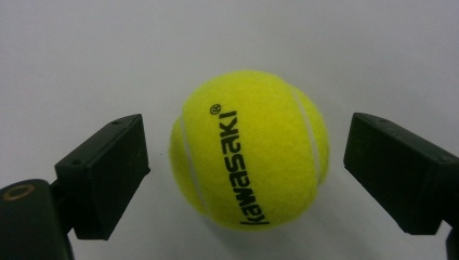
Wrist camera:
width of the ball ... 5.6 cm
